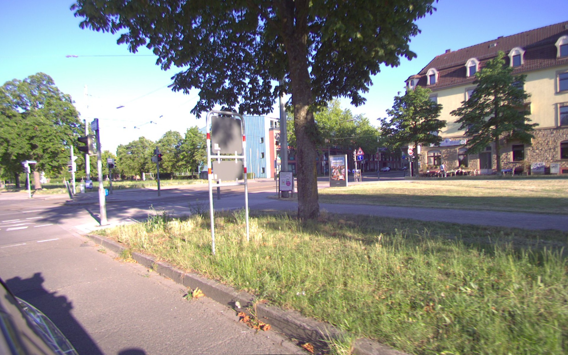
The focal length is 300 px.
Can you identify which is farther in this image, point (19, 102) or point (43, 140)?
point (19, 102)

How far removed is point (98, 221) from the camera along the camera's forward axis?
34.7 ft

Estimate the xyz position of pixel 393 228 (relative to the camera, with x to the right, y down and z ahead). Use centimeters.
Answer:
(246, 109, 635)

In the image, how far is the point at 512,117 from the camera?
82.3ft

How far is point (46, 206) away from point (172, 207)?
9586 mm

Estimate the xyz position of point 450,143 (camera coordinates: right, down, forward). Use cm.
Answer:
(2209, -411, 3812)

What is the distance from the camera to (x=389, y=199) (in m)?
12.5

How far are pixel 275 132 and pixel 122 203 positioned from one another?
4922 cm

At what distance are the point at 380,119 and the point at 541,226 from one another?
26.3m

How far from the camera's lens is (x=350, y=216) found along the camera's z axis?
7.93 metres

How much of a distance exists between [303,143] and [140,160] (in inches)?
2891

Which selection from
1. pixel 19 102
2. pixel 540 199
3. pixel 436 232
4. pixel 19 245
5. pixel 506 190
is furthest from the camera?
pixel 19 102

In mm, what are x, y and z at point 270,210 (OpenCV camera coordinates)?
(-320, 1155, 10370)

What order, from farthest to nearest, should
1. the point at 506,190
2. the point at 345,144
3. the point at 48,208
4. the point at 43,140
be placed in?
the point at 345,144
the point at 43,140
the point at 48,208
the point at 506,190

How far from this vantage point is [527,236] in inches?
201

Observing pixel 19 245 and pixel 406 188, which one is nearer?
pixel 19 245

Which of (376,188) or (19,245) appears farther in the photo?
(376,188)

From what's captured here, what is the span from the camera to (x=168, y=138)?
60755 mm

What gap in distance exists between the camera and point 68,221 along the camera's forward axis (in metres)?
11.1

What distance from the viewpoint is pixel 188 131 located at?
193 feet

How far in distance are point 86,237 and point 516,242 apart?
31.4 feet

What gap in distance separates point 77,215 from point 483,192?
18.2 metres

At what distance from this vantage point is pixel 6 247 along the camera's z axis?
707 centimetres
